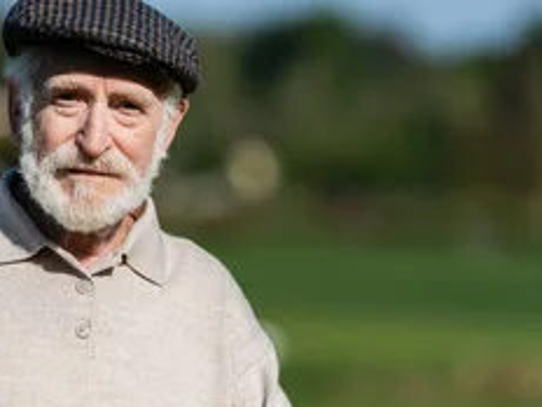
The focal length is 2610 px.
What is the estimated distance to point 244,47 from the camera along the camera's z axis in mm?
68818

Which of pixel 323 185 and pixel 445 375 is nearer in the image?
pixel 445 375

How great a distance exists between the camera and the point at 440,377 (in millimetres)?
28792

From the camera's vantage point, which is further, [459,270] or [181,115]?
[459,270]

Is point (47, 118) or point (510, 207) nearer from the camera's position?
point (47, 118)

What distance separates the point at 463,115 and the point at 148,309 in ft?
194

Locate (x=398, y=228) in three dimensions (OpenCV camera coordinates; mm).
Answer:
(2972, 573, 61073)

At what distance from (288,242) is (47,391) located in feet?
184

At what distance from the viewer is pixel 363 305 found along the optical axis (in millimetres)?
46573

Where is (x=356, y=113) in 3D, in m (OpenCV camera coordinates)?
(2.01, -2.12, 61.59)

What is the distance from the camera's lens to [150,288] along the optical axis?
3.68 metres

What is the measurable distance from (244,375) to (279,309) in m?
41.5

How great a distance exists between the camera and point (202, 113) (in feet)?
203

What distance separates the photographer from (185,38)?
364cm

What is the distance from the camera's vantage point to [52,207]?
140 inches

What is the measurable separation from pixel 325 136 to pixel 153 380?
58.9m

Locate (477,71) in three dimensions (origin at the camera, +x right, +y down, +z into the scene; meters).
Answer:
(5.17, -3.30, 65.44)

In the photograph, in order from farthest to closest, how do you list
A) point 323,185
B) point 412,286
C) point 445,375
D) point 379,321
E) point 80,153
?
point 323,185 → point 412,286 → point 379,321 → point 445,375 → point 80,153

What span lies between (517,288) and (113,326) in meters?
48.0

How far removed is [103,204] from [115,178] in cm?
4

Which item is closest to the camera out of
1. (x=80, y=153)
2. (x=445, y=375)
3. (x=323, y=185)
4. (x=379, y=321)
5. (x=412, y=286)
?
(x=80, y=153)

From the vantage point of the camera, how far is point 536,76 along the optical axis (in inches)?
2216

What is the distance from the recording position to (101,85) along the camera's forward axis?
11.7 feet
